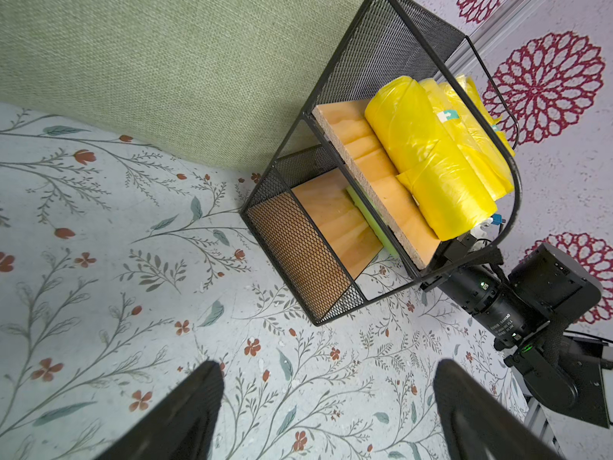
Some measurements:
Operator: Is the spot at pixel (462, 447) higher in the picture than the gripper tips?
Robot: no
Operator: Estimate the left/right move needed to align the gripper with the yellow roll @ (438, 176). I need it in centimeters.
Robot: right by 8.4 cm
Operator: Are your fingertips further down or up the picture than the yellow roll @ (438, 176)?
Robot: down
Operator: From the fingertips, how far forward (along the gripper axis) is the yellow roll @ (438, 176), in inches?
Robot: approximately 5.5 in
